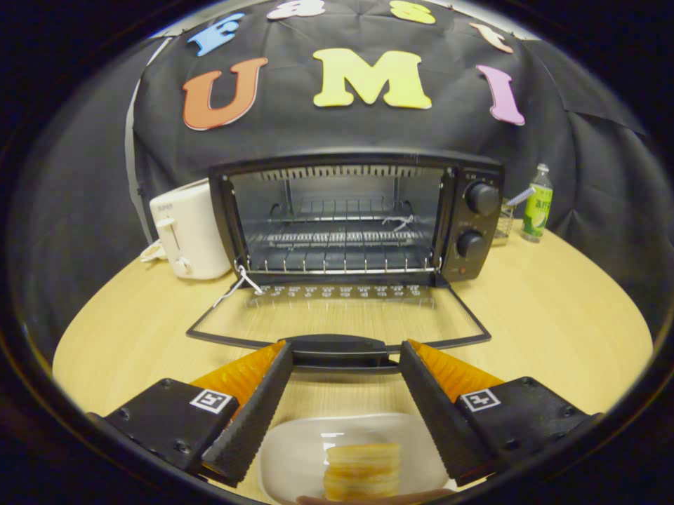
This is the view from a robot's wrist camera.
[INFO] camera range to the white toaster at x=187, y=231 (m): 0.27
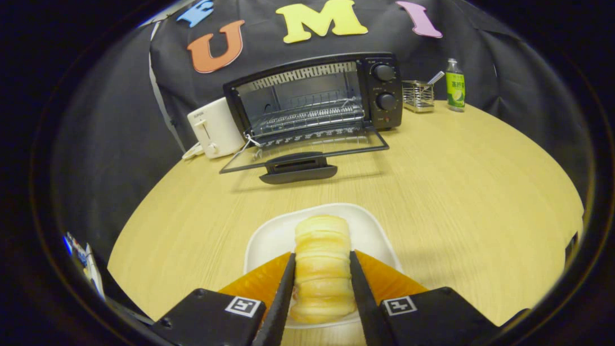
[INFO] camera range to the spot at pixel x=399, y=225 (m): 0.16
